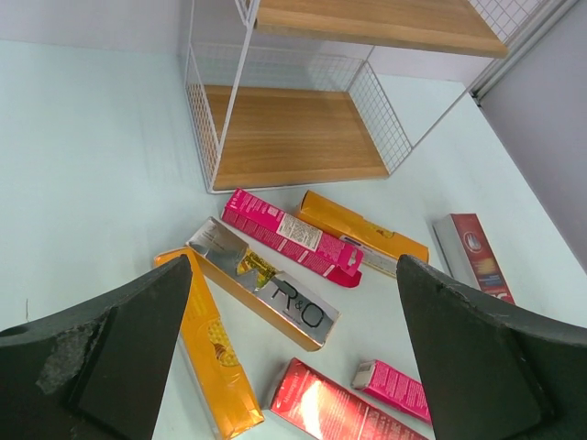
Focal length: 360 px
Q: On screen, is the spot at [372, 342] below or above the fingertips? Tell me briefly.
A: In the shot, the spot at [372, 342] is below the fingertips.
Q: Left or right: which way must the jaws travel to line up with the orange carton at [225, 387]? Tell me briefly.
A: The orange carton at [225, 387] lies to the gripper's left.
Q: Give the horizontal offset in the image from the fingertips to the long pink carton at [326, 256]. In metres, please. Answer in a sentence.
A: The side offset from the fingertips to the long pink carton at [326, 256] works out to 0.040 metres right.
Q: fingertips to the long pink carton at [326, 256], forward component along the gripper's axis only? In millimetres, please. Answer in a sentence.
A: In the gripper's forward direction, the gap from the tips to the long pink carton at [326, 256] measures 171 millimetres.
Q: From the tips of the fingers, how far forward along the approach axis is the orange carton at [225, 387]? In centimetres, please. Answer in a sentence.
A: The orange carton at [225, 387] lies ahead of the gripper tips, along the gripper axis, by 1.0 centimetres.
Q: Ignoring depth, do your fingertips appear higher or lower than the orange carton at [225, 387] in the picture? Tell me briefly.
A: The fingertips are higher in the picture.
